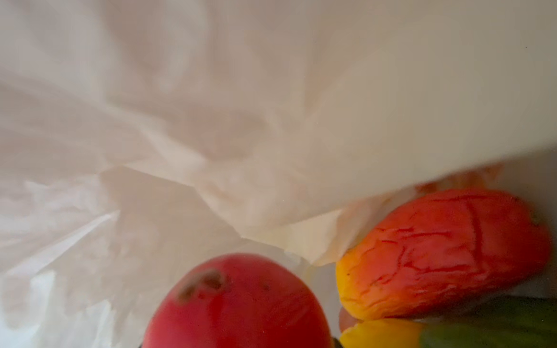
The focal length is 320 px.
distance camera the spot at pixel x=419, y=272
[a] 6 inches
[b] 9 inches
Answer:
[a] 6 inches
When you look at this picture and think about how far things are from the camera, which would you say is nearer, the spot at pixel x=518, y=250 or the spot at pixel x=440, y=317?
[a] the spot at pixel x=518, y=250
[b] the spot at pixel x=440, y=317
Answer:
[a] the spot at pixel x=518, y=250
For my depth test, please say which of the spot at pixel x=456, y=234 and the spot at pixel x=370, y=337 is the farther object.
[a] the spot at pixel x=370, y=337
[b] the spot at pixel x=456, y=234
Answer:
[a] the spot at pixel x=370, y=337
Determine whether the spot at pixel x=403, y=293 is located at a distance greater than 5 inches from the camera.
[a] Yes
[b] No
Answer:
[a] Yes
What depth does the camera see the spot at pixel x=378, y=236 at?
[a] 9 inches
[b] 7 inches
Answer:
[b] 7 inches
